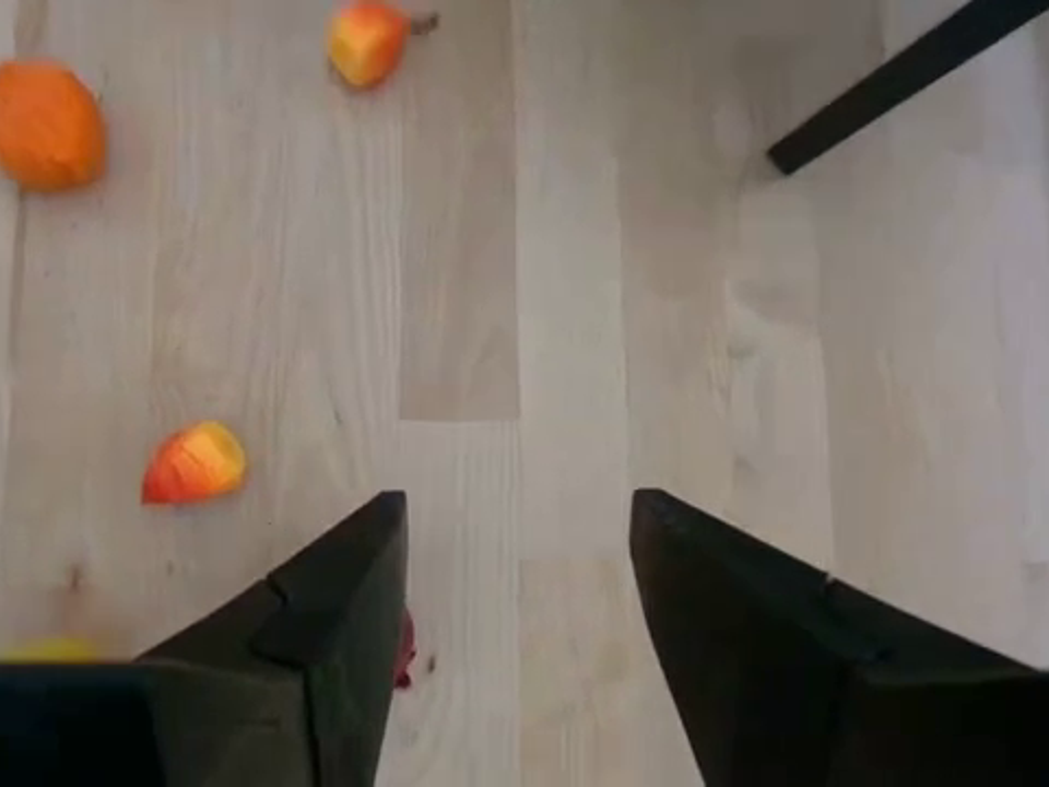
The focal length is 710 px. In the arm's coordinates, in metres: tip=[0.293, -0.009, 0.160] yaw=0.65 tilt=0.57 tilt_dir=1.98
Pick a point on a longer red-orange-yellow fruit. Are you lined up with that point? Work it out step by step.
Longer red-orange-yellow fruit: pixel (195, 471)
Where the gripper would land: (408, 526)
Error right in the image ≈ -0.074 m
Error up in the image ≈ 0.018 m
Image right, in the arm's axes = (cos(yaw), sin(yaw)) = (cos(0.65), sin(0.65)) = (0.796, 0.605)
Image up, in the arm's axes = (-sin(yaw), cos(yaw)) = (-0.605, 0.796)
Move = error right · image right + error up · image up = -0.074 · (0.796, 0.605) + 0.018 · (-0.605, 0.796) = (-0.070, -0.030) m
Target = tip + move = (0.293, -0.009) + (-0.070, -0.030) = (0.223, -0.039) m
Length of the move = √((-0.070)² + (-0.030)²) = 0.076 m
Lined up (within 0.02 m)? 0.076 ≥ 0.02, so no
